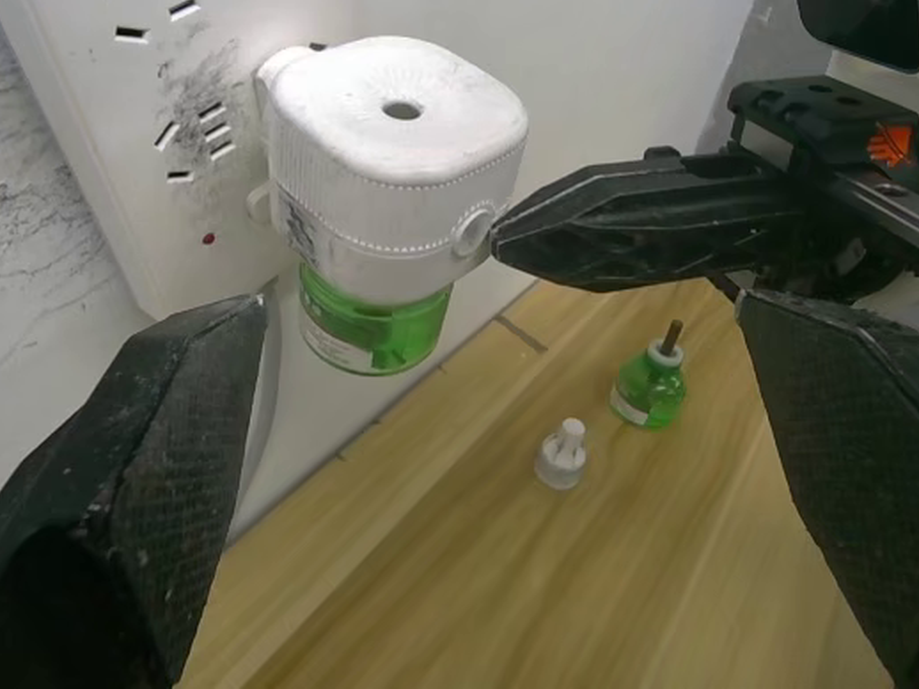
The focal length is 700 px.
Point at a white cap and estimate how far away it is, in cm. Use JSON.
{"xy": [559, 455], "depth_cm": 37.6}
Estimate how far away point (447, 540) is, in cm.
35.1
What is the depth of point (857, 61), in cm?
17.2
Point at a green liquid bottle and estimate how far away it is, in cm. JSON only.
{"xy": [364, 329], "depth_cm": 17.2}
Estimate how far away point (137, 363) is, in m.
0.074
